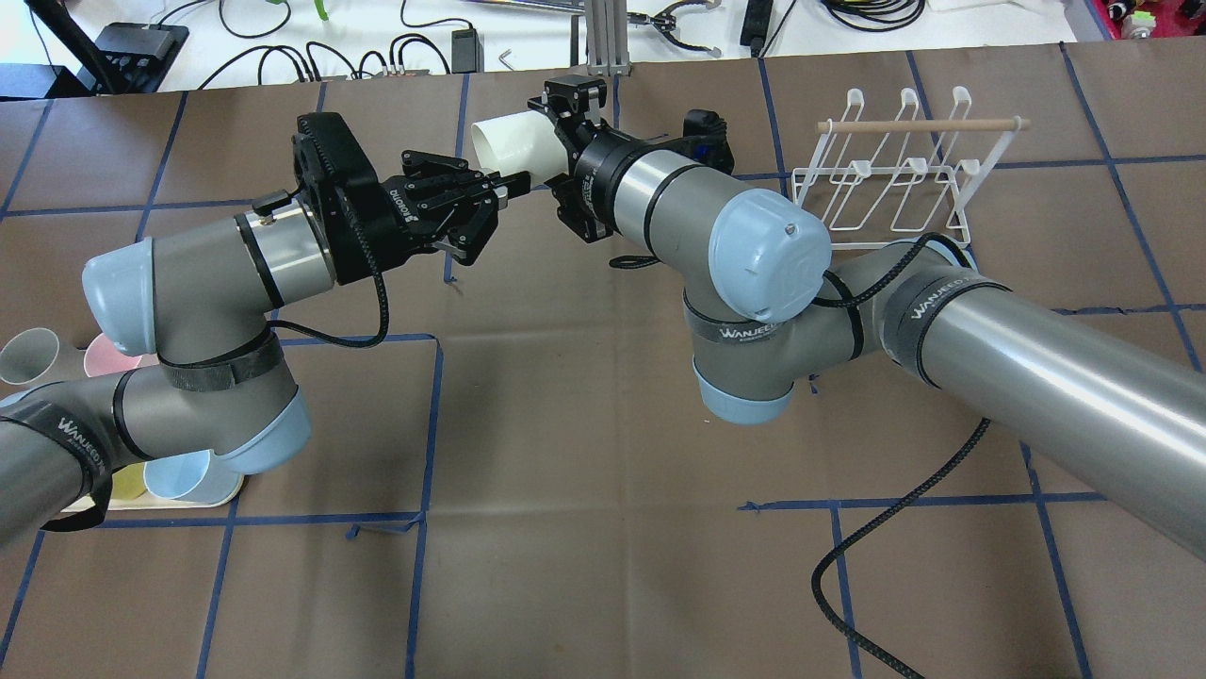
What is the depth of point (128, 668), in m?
0.74
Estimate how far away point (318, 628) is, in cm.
74.7
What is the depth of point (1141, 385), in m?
0.31
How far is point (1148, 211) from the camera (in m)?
0.91
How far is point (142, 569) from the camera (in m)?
0.79
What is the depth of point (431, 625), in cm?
74.5
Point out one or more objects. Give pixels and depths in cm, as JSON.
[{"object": "black power adapter", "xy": [467, 51], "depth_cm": 119.8}, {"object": "aluminium frame post", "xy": [608, 57], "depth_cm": 103.6}]
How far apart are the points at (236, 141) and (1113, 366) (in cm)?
116.9
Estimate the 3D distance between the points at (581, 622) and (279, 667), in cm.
34.3
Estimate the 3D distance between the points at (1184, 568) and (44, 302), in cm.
149.9
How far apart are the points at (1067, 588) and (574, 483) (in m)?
0.56
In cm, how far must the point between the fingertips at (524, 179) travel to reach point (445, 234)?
9.4
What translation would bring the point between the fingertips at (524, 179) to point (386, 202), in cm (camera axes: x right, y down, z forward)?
-9.6, 3.8, -8.4
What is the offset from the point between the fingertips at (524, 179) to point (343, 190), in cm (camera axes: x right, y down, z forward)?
-10.4, 4.3, -14.8
